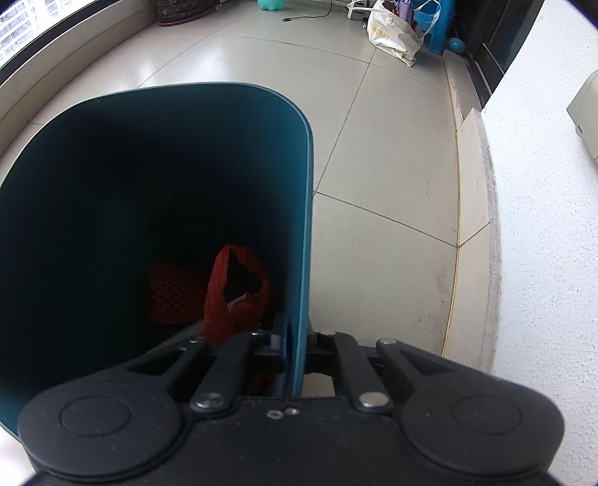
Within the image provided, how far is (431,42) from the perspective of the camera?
761mm

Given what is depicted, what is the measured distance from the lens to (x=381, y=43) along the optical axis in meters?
0.717

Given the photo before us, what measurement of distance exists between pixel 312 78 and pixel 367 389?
73.9cm

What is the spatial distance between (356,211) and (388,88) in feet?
1.459

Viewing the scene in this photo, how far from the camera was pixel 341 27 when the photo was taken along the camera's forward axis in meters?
0.809

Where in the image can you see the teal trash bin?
(302, 224)

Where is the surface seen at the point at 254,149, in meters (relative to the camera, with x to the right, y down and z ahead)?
(-0.029, -0.070, 0.171)

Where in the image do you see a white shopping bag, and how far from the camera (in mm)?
(392, 33), 646 mm

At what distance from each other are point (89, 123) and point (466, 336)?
19.05 inches

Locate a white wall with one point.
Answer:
[541,224]

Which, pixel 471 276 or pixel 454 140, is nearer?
pixel 471 276

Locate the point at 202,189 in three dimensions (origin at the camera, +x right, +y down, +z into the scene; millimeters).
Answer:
(-81, -56, 220)

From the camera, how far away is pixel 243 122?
0.158 m

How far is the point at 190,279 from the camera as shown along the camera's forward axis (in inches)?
12.92

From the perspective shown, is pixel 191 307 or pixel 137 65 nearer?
pixel 191 307

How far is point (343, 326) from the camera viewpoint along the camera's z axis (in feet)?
1.235

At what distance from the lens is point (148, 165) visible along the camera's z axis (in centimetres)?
19.7

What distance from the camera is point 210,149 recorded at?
18.2 cm

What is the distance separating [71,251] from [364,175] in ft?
1.532

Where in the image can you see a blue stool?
(438, 36)

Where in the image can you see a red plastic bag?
(235, 295)

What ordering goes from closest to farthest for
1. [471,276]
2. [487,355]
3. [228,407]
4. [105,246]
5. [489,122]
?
[228,407] < [105,246] < [487,355] < [471,276] < [489,122]
